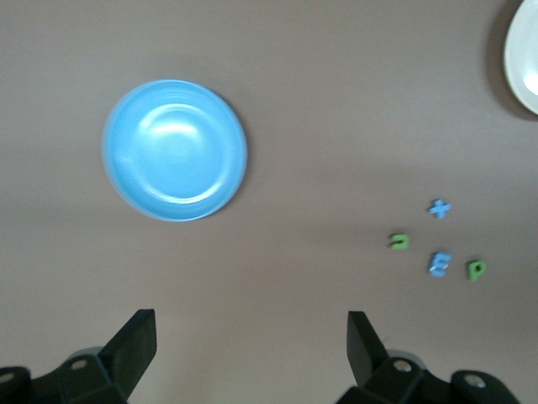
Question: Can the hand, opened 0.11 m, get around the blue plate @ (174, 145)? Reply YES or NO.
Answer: NO

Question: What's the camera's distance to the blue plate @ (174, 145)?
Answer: About 18.7 in

